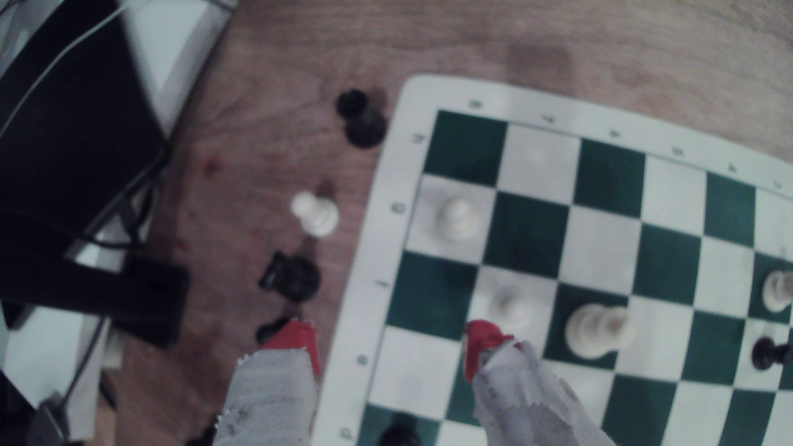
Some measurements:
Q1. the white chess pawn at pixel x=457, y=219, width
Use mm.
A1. Approximately 20 millimetres.

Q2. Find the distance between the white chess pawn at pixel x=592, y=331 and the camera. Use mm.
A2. Approximately 185 millimetres.

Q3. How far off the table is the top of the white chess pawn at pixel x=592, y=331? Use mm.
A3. Approximately 60 millimetres.

